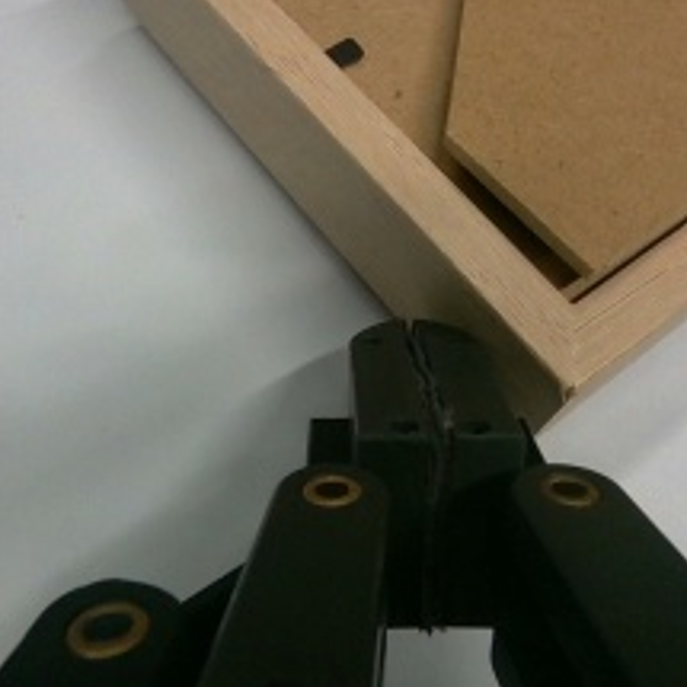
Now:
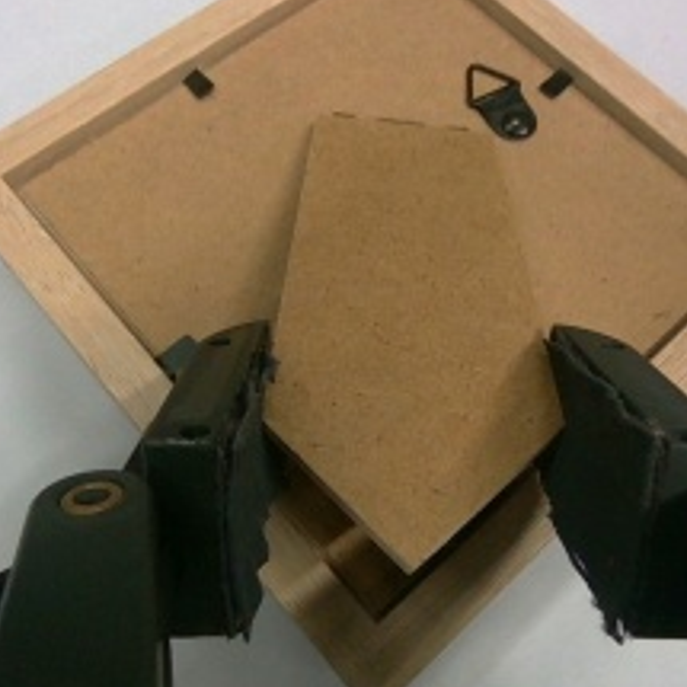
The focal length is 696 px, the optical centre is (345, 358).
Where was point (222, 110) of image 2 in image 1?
out of view
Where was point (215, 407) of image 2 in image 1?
on the gripper
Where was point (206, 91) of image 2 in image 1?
out of view
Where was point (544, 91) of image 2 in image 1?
out of view
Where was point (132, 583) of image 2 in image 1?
on the gripper
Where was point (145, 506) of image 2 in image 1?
on the gripper
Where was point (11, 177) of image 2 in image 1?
out of view
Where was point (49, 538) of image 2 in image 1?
on the gripper
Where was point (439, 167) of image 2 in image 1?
out of view
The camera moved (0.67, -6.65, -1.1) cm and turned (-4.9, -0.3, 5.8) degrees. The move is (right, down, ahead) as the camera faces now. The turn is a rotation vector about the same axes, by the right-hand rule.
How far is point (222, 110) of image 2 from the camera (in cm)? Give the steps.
Same point in image 1: out of view, so can't triangulate
Depth ≈ 13.8 cm
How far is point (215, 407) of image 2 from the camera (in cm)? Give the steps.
Same point in image 1: it moves with the camera, so can't triangulate
Depth ≈ 7.3 cm
